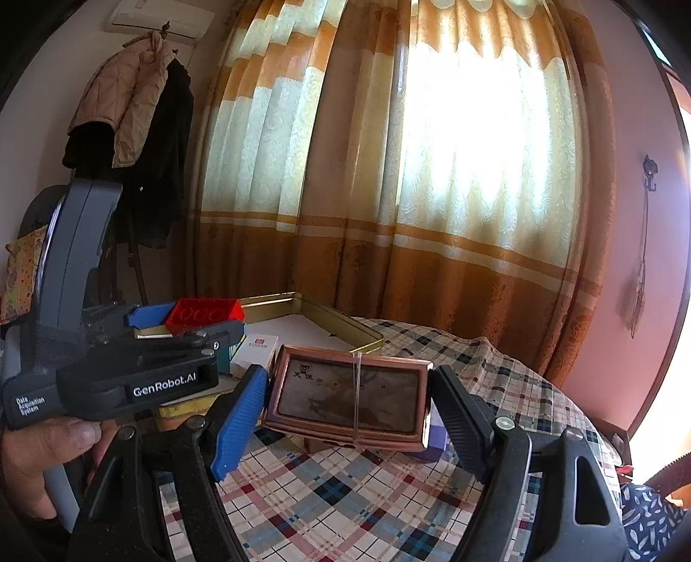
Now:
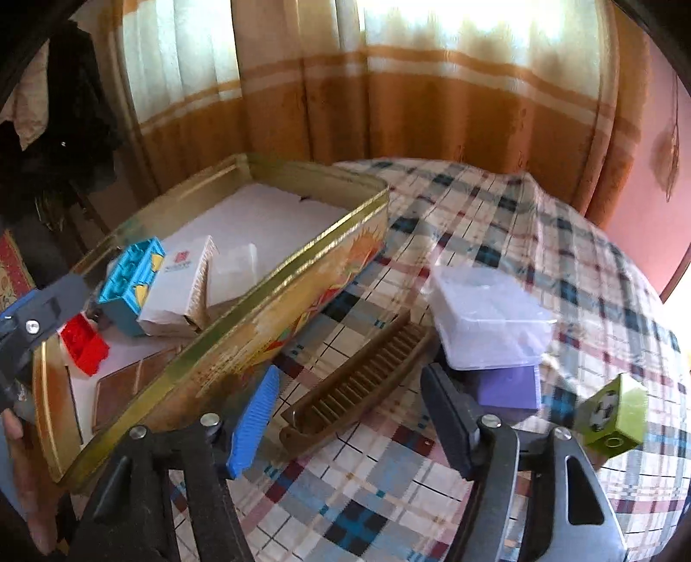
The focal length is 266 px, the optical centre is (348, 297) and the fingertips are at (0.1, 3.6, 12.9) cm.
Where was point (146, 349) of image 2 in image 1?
[223, 381]
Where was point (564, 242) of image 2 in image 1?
[499, 382]
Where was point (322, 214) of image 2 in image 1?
[342, 346]
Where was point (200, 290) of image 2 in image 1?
[271, 362]
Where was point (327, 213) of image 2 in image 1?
[344, 347]
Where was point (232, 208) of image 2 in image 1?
[285, 325]
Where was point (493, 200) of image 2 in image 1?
[455, 355]
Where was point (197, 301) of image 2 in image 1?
[269, 366]
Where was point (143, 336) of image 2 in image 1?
[224, 374]
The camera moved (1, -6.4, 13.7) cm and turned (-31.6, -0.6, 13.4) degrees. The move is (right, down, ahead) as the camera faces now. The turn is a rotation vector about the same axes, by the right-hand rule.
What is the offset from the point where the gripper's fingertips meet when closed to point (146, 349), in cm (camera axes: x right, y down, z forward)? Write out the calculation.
Same point in image 1: (223, 381)
Lens distortion: too large to triangulate
Estimated depth ≈ 14.0 cm
Right of the camera ≈ -13.8 cm
Down from the camera ≈ 3.5 cm
From the fingertips = (right, down, depth) − fingertips = (-13.8, 3.5, 14.0) − (0.1, 3.6, 12.9) = (-13.9, -0.1, 1.1) cm
Between the fingers? no
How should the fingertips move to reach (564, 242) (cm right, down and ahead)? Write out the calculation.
Same point in image 1: (499, 382)
Lens distortion: too large to triangulate
Estimated depth ≈ 20.0 cm
Right of the camera ≈ 22.0 cm
Down from the camera ≈ -5.7 cm
From the fingertips = (right, down, depth) − fingertips = (22.0, -5.7, 20.0) − (0.1, 3.6, 12.9) = (21.9, -9.3, 7.1) cm
Between the fingers? no
